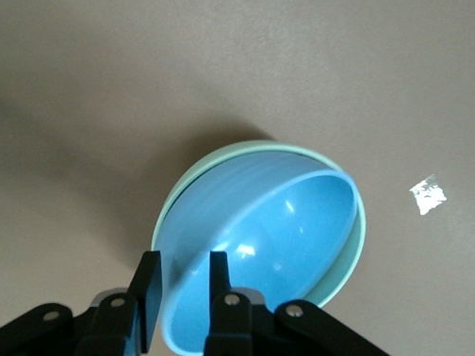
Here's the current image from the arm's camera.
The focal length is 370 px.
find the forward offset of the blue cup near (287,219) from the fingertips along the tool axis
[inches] 3.4
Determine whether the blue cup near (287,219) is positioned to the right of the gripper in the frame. Yep.
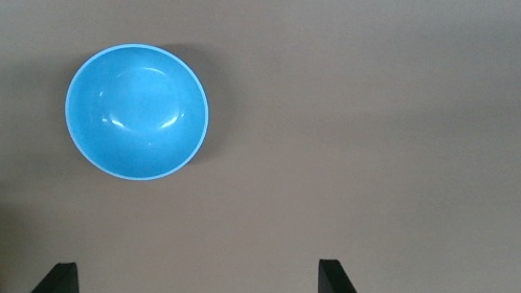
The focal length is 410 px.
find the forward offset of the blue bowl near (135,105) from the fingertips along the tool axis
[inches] 10.5
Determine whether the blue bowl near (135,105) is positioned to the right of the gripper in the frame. Nope.
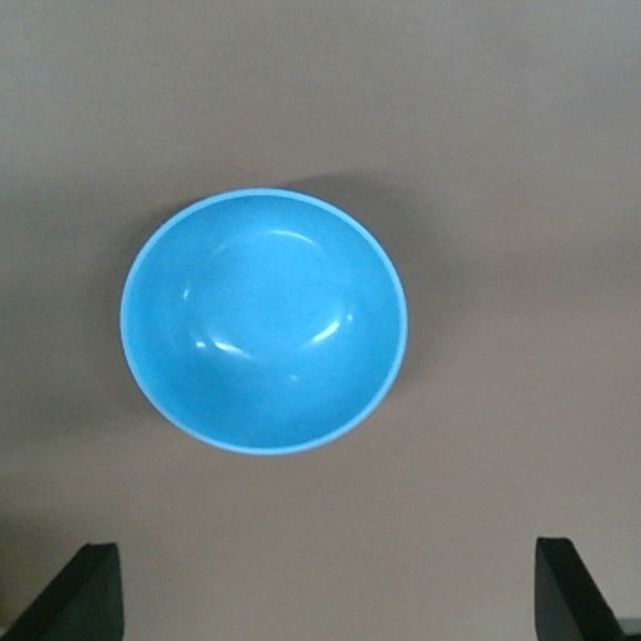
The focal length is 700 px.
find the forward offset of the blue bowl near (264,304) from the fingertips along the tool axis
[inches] 8.4
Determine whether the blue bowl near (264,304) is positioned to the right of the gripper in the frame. Nope.
